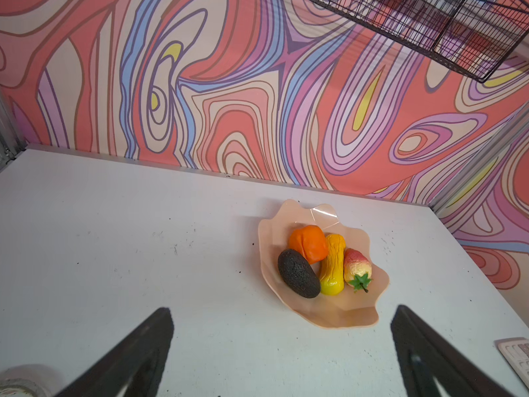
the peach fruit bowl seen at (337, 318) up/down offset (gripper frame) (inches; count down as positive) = 9.3
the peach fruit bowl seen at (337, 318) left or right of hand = right
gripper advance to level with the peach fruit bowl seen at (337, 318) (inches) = 6.8
